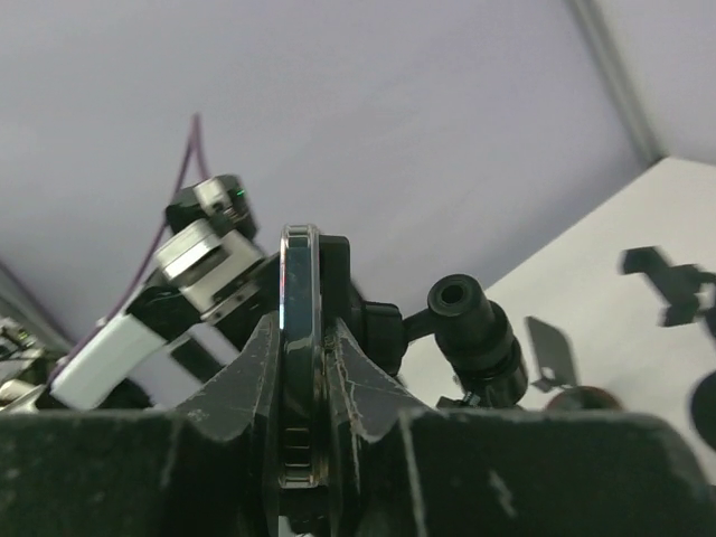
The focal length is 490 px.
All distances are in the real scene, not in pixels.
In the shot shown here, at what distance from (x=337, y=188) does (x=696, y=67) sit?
52.9cm

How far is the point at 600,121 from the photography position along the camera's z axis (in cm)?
87.6

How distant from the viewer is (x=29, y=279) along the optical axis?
76.8cm

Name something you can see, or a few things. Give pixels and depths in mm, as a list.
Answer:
- phone (299, 326): 125 mm

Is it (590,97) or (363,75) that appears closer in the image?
(363,75)

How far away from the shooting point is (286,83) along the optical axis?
0.740m

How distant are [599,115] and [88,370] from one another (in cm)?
88.1

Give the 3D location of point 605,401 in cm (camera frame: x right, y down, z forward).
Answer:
(29.1, 15.7, 59.9)

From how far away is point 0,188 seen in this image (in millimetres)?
705

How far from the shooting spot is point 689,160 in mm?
833

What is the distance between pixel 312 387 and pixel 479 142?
2.619 ft

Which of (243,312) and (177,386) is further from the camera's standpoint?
(177,386)

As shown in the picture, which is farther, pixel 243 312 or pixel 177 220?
pixel 177 220

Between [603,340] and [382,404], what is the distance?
2.218 ft

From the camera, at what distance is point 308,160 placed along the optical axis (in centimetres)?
79.3

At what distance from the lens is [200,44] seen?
69.2 centimetres

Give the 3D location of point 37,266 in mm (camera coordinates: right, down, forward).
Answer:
(-541, -3, 764)

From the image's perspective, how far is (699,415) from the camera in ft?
1.730
